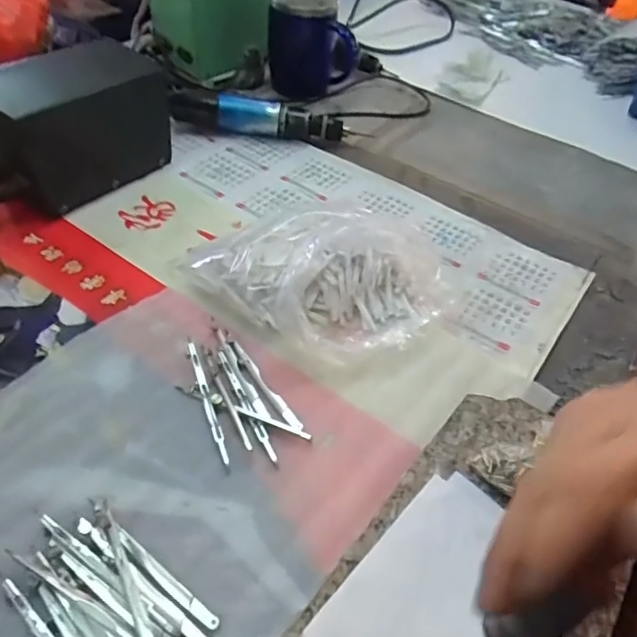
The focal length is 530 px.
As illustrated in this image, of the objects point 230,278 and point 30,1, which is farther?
point 30,1

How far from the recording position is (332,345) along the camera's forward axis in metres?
0.398

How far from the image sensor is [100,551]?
0.982 feet

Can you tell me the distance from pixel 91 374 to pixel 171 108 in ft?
1.241

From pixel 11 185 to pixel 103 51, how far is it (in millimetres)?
161

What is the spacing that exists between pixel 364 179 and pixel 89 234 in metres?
0.292

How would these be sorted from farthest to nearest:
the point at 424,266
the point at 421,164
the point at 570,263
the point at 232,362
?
the point at 421,164 → the point at 570,263 → the point at 424,266 → the point at 232,362

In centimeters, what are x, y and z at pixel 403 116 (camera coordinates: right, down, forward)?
(11.6, -27.3, 72.2)

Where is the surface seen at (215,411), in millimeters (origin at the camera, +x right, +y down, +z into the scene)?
(-72, 65, 373)

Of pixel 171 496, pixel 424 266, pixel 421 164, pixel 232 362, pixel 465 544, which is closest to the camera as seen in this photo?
pixel 465 544

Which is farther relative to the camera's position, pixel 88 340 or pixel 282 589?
pixel 88 340

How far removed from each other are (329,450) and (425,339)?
0.399ft

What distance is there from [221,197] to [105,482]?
32.9 cm

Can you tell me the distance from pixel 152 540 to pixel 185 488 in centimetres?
3.5

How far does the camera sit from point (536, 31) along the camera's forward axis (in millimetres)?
937

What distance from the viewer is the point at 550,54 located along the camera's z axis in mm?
913

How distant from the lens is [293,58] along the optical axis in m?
0.720

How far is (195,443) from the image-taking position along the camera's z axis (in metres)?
0.360

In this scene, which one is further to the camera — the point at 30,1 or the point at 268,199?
the point at 30,1

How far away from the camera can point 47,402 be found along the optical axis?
1.236 feet

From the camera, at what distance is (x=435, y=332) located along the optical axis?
430 mm

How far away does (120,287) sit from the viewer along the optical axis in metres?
0.465

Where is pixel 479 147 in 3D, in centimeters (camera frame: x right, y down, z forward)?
(21.0, -22.3, 68.9)
